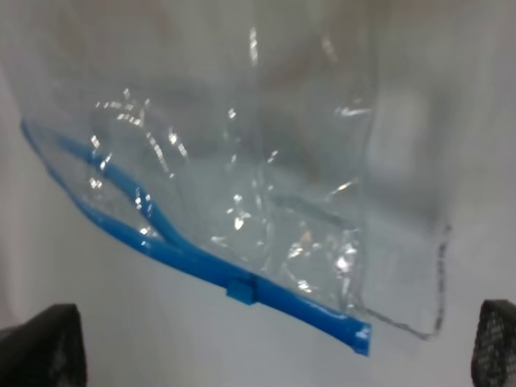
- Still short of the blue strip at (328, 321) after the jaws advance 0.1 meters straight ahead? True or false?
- false
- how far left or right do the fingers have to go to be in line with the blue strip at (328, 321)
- right: 0.023 meters
